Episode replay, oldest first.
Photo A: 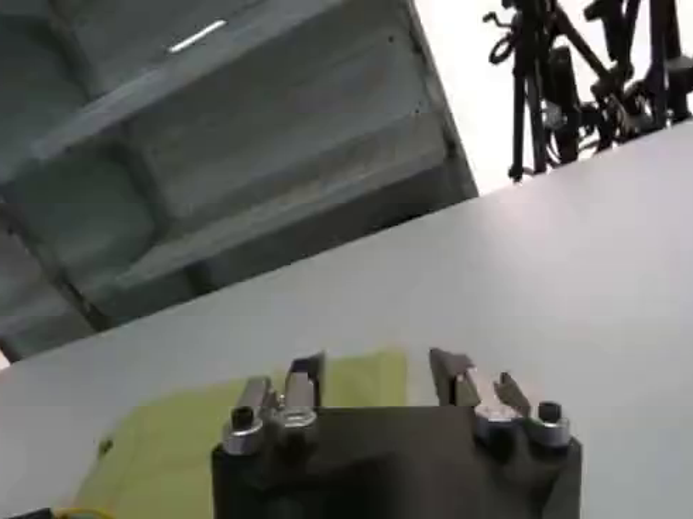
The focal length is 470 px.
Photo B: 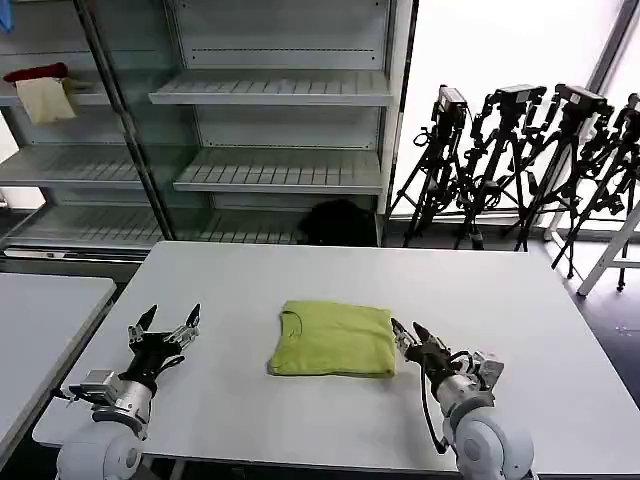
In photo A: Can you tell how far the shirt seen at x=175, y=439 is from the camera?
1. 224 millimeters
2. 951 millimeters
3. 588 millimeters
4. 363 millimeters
4
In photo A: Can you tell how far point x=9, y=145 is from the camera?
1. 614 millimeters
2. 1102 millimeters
2
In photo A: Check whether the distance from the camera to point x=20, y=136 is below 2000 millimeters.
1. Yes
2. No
1
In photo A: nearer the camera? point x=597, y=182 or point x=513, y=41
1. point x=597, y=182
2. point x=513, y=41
1
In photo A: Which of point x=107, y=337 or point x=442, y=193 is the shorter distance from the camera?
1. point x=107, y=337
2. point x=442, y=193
1
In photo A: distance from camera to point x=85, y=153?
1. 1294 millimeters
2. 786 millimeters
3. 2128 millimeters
1
